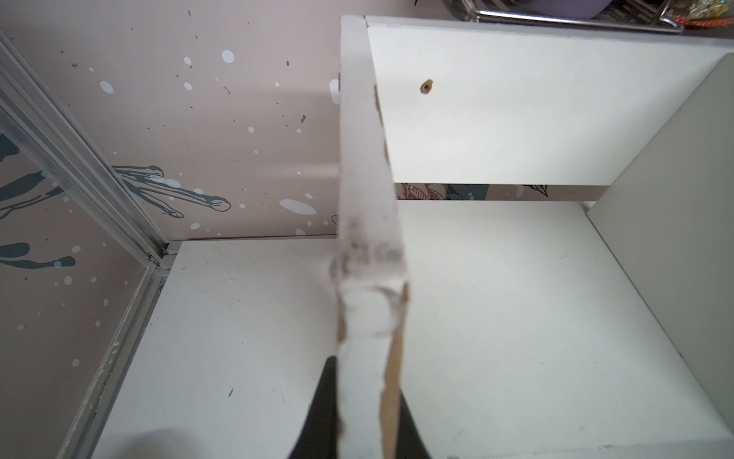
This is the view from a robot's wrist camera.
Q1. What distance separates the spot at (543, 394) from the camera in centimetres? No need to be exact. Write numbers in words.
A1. Thirteen centimetres

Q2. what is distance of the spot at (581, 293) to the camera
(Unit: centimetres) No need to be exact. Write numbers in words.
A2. Sixteen centimetres

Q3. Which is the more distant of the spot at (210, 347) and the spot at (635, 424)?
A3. The spot at (210, 347)

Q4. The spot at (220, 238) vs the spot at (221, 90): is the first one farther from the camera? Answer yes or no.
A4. Yes

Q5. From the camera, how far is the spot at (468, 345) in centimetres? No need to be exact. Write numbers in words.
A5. Fourteen centimetres

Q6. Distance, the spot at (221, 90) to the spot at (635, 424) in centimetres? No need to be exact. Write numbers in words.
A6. Forty-four centimetres

